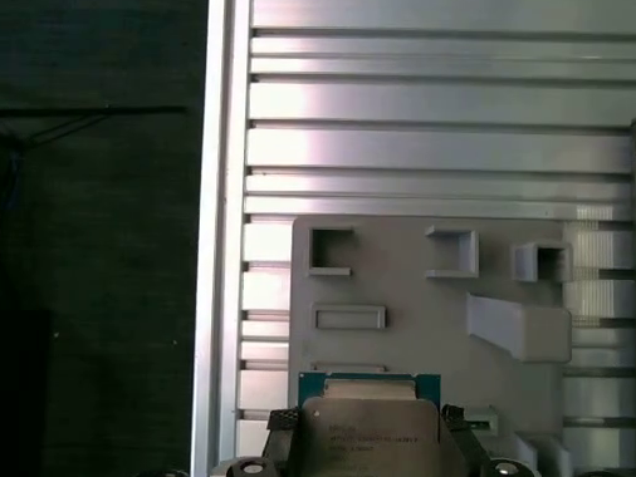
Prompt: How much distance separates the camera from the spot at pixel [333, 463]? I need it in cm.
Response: ~15.3 centimeters

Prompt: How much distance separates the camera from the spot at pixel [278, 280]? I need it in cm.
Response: ~41.2 centimeters

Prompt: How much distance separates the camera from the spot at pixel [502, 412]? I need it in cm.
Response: ~38.9 centimeters

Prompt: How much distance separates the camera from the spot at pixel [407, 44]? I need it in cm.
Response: ~41.7 centimeters

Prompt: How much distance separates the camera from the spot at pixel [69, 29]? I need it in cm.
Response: ~134.1 centimeters

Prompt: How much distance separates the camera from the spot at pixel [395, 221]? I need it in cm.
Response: ~40.3 centimeters

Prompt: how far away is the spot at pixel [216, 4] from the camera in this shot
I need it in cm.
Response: ~42.8 centimeters

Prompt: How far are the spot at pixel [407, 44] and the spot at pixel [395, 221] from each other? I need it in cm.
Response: ~15.2 centimeters

